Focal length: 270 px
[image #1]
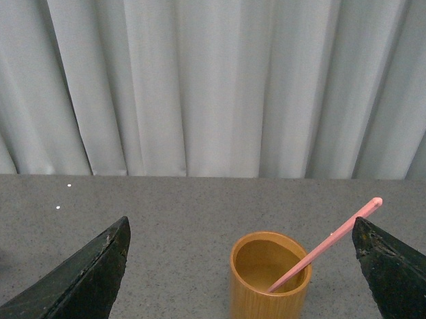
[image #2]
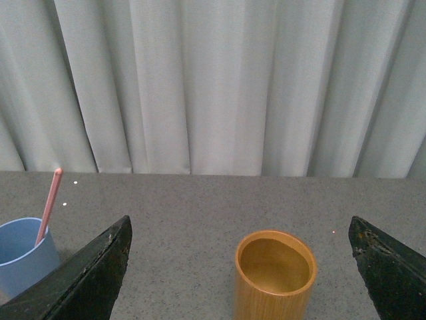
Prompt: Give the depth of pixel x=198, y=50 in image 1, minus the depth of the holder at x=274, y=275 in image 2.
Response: 7.7 inches

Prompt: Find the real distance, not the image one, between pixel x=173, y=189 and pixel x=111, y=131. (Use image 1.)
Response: 7.2 inches

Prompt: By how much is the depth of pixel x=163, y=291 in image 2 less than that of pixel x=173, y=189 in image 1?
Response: 8.3 inches

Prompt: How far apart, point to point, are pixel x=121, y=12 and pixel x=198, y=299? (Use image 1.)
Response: 19.6 inches

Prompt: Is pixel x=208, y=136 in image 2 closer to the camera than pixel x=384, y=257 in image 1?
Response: no

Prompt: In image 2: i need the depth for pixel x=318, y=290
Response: 14.8 inches

